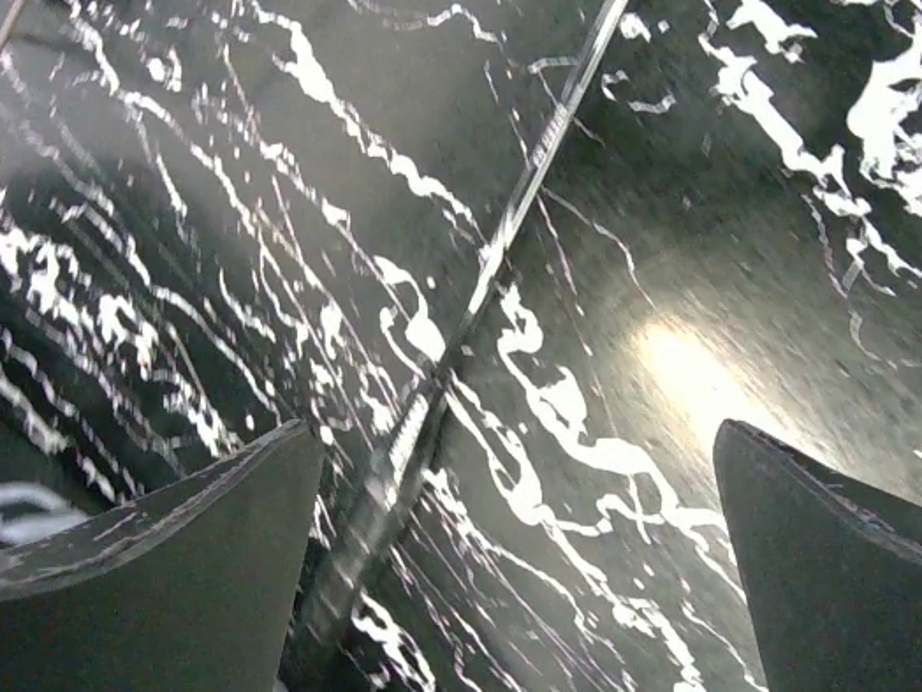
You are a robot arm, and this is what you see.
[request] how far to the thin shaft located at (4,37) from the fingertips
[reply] 12.0in
